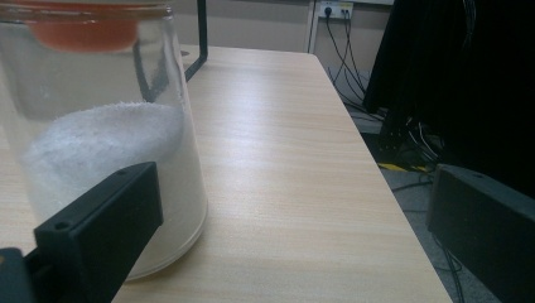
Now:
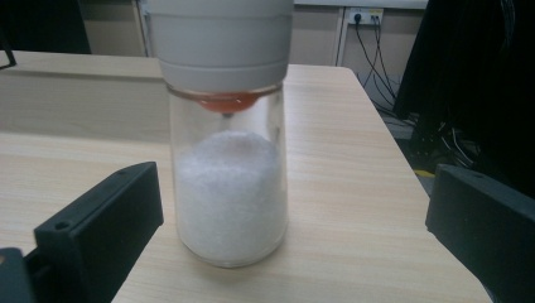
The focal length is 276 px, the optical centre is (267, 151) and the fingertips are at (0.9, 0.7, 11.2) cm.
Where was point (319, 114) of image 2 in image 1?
[275, 97]
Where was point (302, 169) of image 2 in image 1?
[244, 155]
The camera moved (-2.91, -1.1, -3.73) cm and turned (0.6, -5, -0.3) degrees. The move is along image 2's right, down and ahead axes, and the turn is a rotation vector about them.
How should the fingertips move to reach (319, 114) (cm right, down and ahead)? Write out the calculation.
Same point in image 1: (275, 97)
Lens distortion: small
With the camera's turn undone = (275, 97) rotated by (-0.6, 5, 0.3) degrees = (299, 100)
Shift in x = 299 - 319 = -20 px
Pixels from centre = 299 - 267 = 32 px
Depth = (focal length * move right - pixels from centre * move ahead) / shift = (276 * (-2.91) - 32 * (-3.73)) / (-20) = (-803.16 - (-119.36)) / (-20) = -683.8 / (-20) = 34.2 cm
Right of the camera ≈ 6.6 cm
Down from the camera ≈ -4.6 cm
From the fingertips = (right, down, depth) - fingertips = (6.6, -4.6, 34.2) - (0.9, 0.7, 11.2) = (5.7, -5.3, 23.0) cm
Is that point where the fingertips would close? no
